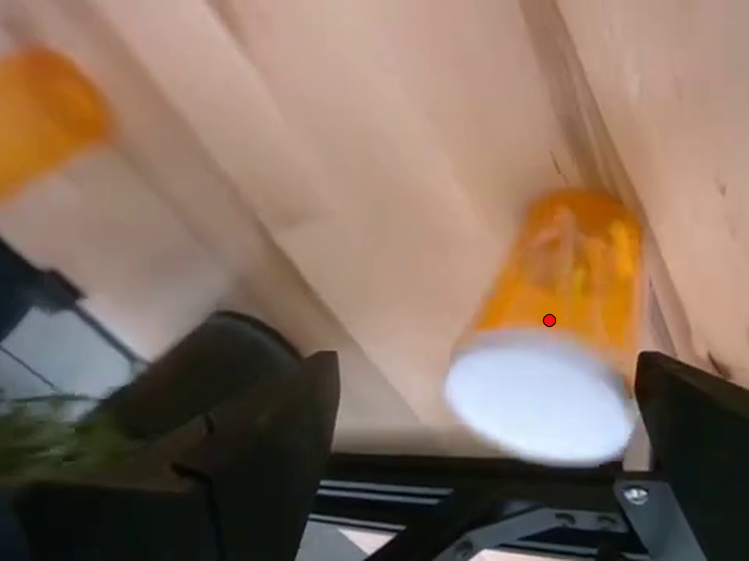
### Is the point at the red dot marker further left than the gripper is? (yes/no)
no

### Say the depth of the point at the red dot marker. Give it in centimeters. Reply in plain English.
The image puts the point at the red dot marker at a depth of 10.5 cm.

